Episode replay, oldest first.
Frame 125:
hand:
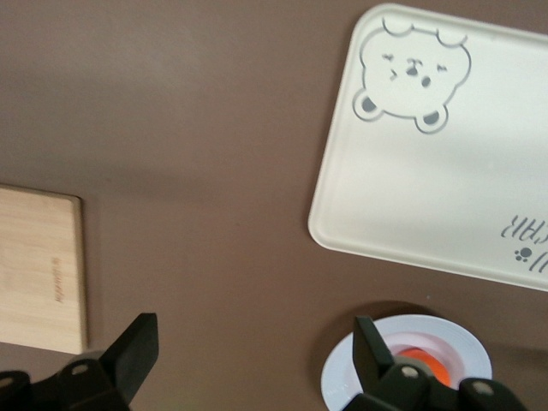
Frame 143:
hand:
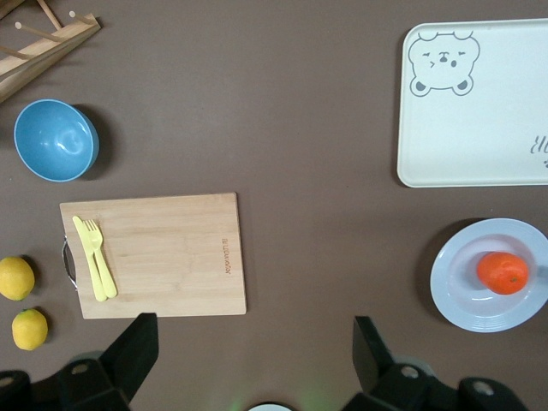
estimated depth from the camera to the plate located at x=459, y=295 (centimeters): 61
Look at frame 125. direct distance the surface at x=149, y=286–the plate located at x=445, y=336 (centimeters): 39
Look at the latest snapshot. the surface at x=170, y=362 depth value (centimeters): 69
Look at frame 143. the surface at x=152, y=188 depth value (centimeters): 61
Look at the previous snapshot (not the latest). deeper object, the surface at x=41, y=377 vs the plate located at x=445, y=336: surface at x=41, y=377
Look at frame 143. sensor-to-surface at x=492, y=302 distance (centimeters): 62
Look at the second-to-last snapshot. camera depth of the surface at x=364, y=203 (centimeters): 39
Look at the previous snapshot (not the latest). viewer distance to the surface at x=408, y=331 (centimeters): 42
